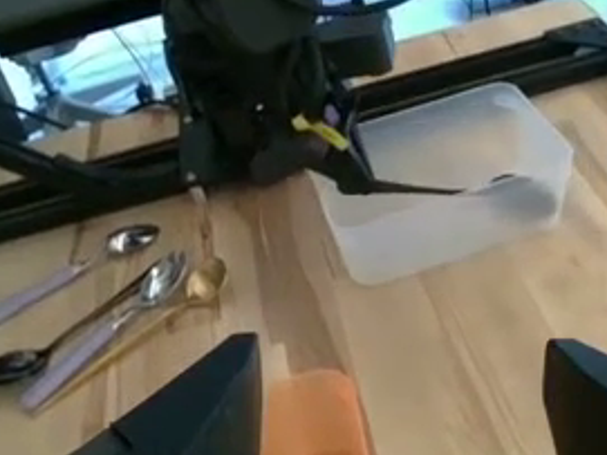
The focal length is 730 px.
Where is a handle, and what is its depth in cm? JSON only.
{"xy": [83, 350], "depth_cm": 55.2}
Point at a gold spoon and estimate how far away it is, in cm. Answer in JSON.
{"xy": [202, 285], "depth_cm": 57.1}
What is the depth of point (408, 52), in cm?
80.2
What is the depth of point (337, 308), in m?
0.54
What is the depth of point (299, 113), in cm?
49.7
